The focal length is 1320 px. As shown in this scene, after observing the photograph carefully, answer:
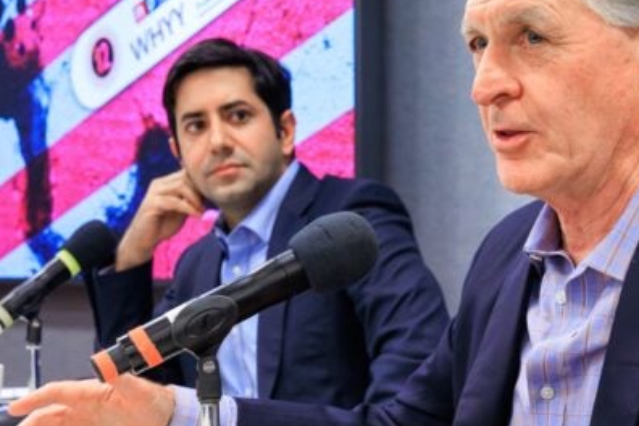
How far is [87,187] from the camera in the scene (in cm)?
351

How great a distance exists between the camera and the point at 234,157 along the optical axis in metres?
2.57

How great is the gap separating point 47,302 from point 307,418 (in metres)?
2.30

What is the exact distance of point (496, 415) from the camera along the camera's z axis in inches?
55.8

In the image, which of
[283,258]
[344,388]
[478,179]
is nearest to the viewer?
[283,258]

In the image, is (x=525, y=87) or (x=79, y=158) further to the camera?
(x=79, y=158)

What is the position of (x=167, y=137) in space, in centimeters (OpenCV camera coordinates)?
(-39, -19, 336)

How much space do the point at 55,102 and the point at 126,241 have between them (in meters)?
1.01

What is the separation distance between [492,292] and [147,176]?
1.97m

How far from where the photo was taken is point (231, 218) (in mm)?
2643

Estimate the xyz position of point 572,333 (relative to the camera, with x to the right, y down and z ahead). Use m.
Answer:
(0.27, 0.13, 1.38)

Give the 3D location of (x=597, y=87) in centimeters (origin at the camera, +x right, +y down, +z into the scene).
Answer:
(29, -13, 137)

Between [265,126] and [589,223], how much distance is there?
125cm

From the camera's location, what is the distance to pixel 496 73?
140 centimetres

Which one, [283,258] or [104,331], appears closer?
[283,258]

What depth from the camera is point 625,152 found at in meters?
1.40

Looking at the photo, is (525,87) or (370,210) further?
(370,210)

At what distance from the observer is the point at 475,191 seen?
301 cm

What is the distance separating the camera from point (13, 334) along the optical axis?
152 inches

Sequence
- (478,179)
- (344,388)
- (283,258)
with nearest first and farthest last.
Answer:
(283,258) < (344,388) < (478,179)

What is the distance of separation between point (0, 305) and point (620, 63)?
3.48 feet

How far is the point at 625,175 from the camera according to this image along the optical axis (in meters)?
1.40

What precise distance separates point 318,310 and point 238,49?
0.59 m
